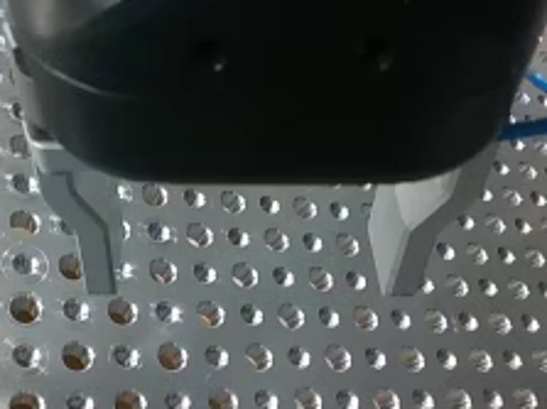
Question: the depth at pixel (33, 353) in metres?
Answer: around 0.200 m

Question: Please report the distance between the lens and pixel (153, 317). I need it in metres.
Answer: around 0.221 m

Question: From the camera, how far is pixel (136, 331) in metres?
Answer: around 0.216 m

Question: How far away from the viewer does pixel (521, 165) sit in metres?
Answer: around 0.334 m

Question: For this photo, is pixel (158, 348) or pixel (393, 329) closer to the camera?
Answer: pixel (158, 348)

